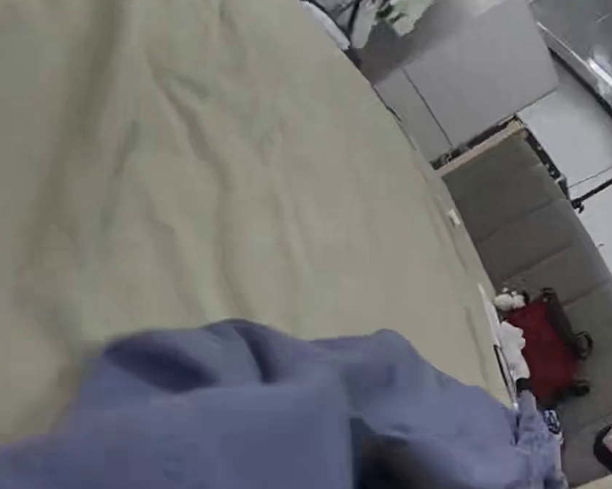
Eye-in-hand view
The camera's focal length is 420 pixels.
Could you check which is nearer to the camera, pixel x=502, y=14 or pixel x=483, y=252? Pixel x=483, y=252, I think.
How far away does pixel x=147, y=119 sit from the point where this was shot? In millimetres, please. Depth: 171 millimetres.
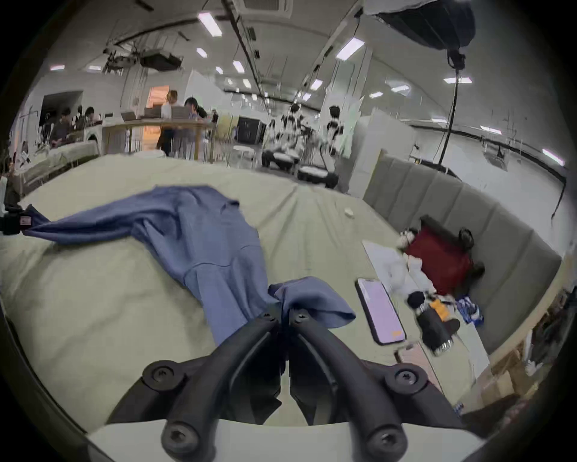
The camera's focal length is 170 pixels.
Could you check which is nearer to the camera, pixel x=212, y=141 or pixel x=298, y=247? Pixel x=298, y=247, I think.
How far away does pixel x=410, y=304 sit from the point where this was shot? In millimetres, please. Depth: 320 millimetres.
